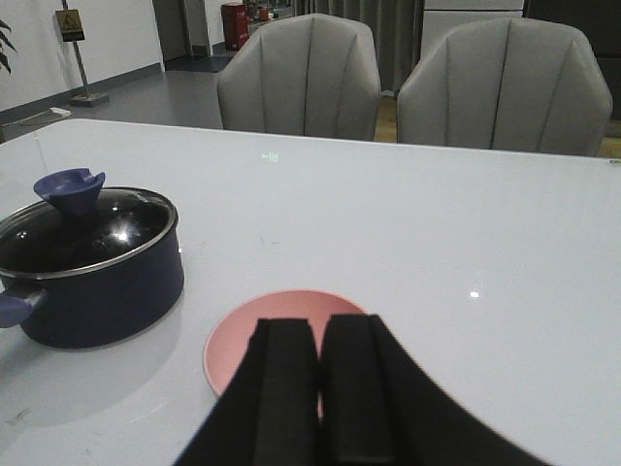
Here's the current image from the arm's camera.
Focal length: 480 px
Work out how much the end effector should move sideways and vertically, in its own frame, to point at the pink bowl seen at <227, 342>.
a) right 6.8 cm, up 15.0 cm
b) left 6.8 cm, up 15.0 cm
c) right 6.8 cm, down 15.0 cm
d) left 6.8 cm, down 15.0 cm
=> d) left 6.8 cm, down 15.0 cm
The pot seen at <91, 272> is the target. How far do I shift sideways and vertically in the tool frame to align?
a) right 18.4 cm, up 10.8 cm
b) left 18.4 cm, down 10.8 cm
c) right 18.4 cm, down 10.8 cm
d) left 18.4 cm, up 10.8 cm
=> b) left 18.4 cm, down 10.8 cm
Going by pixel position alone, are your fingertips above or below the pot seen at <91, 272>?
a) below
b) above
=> a) below
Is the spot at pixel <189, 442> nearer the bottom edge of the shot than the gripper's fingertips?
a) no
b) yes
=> b) yes
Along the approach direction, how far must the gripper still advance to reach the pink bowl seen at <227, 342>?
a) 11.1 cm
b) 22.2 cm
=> b) 22.2 cm
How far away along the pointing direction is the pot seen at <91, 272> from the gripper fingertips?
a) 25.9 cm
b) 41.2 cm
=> a) 25.9 cm
